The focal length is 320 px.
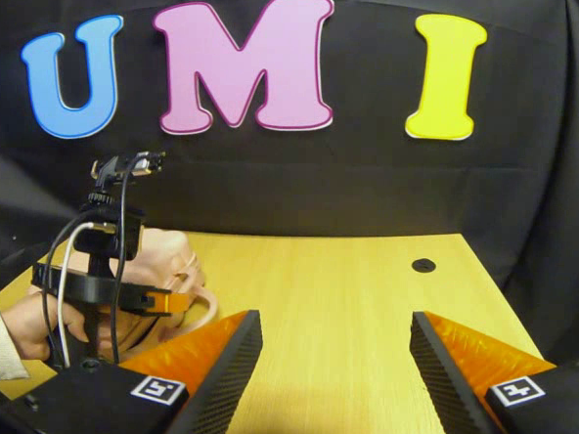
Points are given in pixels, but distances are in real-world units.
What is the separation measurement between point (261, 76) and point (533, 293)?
38.48 inches

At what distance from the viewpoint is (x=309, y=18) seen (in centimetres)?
47.2

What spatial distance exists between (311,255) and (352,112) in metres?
0.378

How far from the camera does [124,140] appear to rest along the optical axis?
0.638 meters

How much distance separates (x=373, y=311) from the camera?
54.3 cm

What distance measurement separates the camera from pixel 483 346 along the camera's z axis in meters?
0.100

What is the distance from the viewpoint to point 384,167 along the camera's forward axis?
2.122 ft

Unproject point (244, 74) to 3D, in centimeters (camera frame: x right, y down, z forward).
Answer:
(-9.3, -30.5, 53.9)

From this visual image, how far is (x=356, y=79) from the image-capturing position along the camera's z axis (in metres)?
0.539

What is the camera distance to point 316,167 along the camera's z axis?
0.659 metres

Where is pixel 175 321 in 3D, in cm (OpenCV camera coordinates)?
(-20.2, 20.9, 49.6)

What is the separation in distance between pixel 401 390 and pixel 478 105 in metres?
0.644

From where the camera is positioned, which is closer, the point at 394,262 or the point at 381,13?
the point at 381,13

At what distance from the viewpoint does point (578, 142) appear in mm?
504

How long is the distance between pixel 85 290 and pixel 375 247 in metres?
0.640

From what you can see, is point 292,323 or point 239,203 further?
point 239,203

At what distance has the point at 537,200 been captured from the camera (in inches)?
25.97

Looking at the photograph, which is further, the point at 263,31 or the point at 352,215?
the point at 352,215

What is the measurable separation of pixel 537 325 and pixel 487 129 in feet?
2.273

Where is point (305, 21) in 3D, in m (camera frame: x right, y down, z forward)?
(0.018, -0.410, 0.475)

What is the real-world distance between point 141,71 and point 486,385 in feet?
2.390
